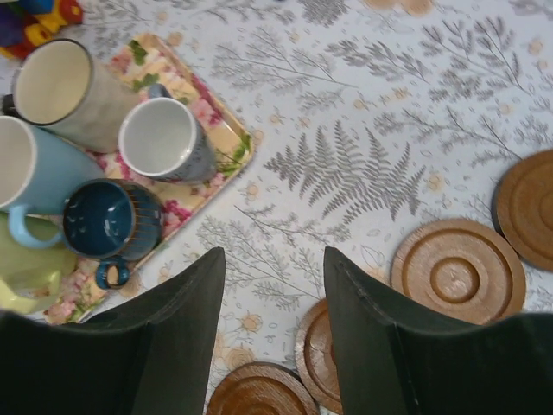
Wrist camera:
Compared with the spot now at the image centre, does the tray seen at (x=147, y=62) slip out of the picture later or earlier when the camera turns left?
Later.
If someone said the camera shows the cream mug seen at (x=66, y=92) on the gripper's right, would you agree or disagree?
Disagree.
